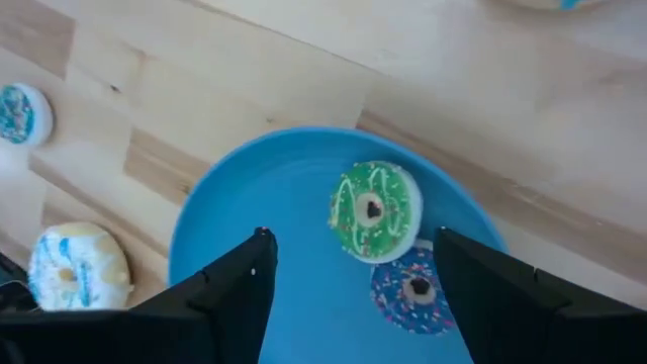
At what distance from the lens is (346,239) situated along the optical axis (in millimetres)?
167

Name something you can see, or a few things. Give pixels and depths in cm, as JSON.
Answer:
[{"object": "green-iced donut", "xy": [374, 210], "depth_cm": 16.3}, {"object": "blue plate", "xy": [253, 211], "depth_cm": 20.2}, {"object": "purple donut", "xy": [414, 288], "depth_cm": 16.7}]

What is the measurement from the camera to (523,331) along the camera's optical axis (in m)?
0.065

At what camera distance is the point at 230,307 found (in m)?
0.067

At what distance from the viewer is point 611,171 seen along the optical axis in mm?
151

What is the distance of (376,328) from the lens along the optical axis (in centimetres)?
19.2

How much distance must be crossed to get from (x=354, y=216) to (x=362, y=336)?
8.0 centimetres

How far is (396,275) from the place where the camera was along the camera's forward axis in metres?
0.169

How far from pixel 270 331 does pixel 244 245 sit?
0.150m

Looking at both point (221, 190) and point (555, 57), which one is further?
point (221, 190)

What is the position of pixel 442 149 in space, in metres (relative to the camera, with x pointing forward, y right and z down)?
(0.173, 0.062, -0.018)

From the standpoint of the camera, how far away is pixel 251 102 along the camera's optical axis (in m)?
0.204

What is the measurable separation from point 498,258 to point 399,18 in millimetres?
137

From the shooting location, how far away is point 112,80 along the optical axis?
0.237m

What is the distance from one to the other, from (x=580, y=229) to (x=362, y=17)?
0.154 m

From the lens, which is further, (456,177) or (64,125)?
(64,125)

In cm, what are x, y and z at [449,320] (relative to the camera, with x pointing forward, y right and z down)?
(16.4, 6.2, 6.8)

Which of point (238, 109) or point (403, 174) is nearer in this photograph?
point (403, 174)
